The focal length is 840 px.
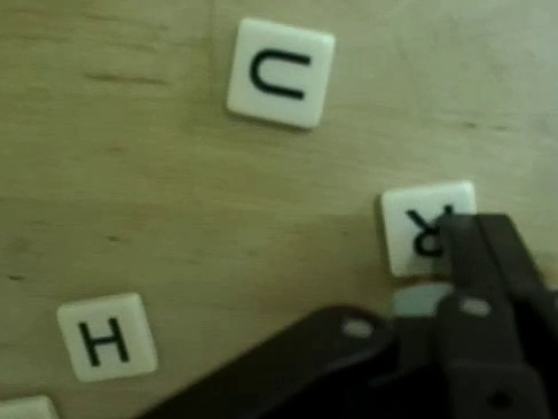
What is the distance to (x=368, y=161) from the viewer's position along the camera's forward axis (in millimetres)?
170

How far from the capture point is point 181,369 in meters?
0.194

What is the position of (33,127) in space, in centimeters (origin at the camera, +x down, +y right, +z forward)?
(-1.7, -5.1, 17.7)

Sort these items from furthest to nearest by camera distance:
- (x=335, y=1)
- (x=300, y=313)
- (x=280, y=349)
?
1. (x=300, y=313)
2. (x=335, y=1)
3. (x=280, y=349)

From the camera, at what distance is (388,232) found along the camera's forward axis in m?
0.172

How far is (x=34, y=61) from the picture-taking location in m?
0.172

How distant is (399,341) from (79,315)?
87 mm

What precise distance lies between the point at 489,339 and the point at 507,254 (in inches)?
1.33

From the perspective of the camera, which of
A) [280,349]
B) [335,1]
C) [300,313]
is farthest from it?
[300,313]

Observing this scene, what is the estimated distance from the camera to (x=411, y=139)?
0.168 metres

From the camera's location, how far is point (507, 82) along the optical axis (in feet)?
0.529

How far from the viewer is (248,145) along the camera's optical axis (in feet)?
0.566

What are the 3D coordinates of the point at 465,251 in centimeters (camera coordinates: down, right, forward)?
(0.7, 3.3, 14.8)

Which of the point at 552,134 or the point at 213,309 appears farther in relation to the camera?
the point at 213,309

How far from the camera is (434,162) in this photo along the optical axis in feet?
0.554

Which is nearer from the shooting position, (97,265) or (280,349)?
(280,349)

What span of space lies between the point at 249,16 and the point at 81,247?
0.063m

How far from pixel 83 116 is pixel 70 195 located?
1.8 centimetres

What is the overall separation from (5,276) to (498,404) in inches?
5.05

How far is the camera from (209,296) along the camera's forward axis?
0.611 feet

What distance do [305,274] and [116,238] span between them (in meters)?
0.042

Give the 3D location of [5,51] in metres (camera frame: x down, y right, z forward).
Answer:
(-0.032, -0.055, 0.172)

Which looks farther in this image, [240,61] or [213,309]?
[213,309]
